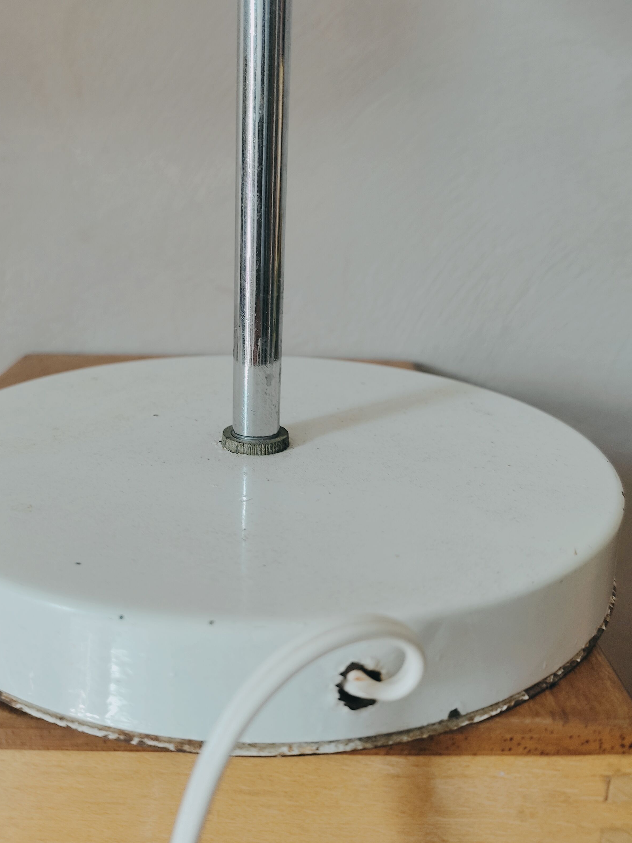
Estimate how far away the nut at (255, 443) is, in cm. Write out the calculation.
Opposite edges: (221, 440), (289, 441)
Physical size: about 2.1 cm
Size in the image = sqrt((289 - 221)^2 + (441 - 440)^2) = 68 px
Focal length: about 800 px
Depth = focal length * physical size / size in the image = 800 * 2.1 / 68 = 24.7 cm
